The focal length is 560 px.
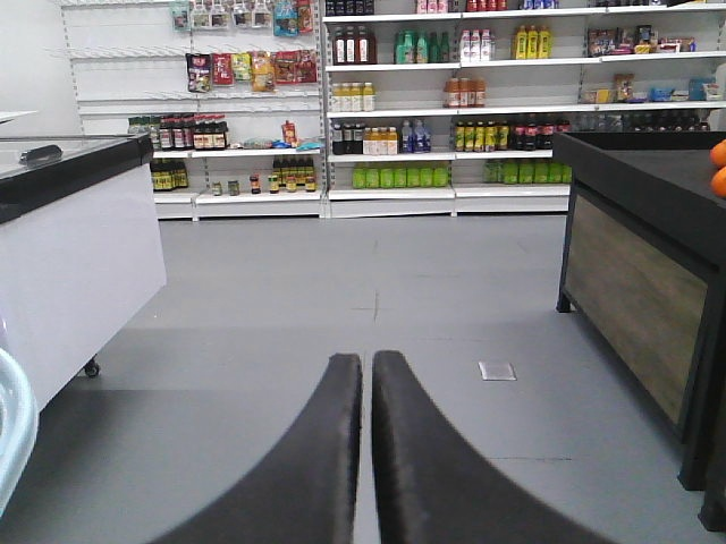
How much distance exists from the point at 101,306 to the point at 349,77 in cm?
292.0

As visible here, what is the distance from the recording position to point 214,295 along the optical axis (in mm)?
2686

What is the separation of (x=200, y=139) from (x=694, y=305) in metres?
3.316

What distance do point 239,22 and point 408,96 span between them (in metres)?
1.285

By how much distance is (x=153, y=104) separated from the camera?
4.146 metres

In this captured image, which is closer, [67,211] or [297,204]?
[67,211]

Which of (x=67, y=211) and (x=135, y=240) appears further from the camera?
(x=135, y=240)

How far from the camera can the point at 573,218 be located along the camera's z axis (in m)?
2.194

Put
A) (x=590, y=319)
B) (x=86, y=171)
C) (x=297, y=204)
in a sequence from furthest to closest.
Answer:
(x=297, y=204) → (x=590, y=319) → (x=86, y=171)

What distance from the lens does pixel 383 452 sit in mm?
92

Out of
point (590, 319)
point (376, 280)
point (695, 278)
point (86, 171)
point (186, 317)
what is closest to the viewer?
point (695, 278)

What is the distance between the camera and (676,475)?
4.783 ft

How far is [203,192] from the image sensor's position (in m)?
4.168

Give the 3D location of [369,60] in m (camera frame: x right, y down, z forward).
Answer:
(0.067, -1.300, 3.774)

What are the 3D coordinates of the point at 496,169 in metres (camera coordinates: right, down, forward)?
(0.992, -0.614, 4.068)

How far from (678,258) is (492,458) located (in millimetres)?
708

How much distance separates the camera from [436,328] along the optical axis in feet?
7.516

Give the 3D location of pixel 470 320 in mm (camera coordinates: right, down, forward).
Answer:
(464, 278, 2350)

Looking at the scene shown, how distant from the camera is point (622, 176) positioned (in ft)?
5.152

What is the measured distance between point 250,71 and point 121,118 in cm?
104.2

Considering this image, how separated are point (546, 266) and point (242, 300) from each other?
1.554m

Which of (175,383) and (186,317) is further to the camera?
(186,317)

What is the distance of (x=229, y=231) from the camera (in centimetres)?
372.0
